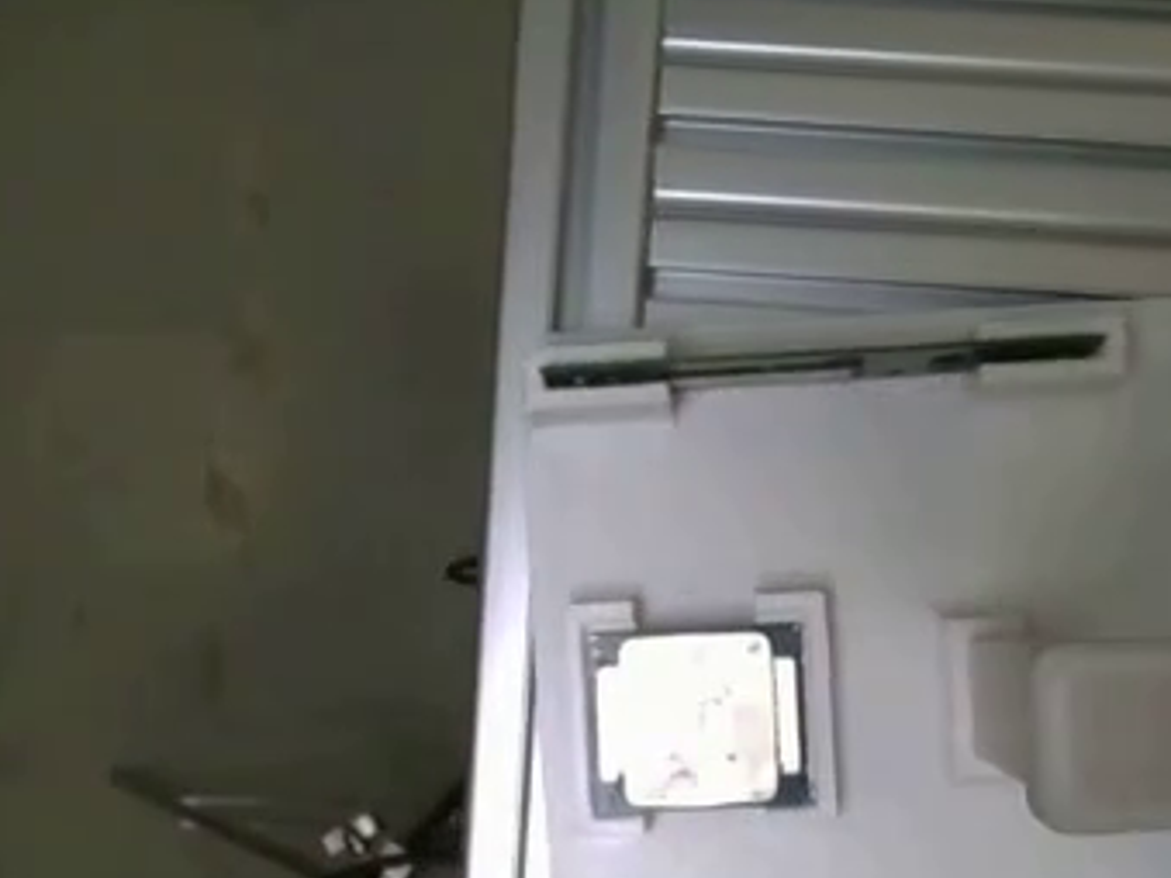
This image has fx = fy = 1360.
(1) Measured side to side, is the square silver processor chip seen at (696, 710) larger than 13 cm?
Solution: No.
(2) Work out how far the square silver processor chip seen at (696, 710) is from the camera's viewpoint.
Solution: About 33.5 cm.
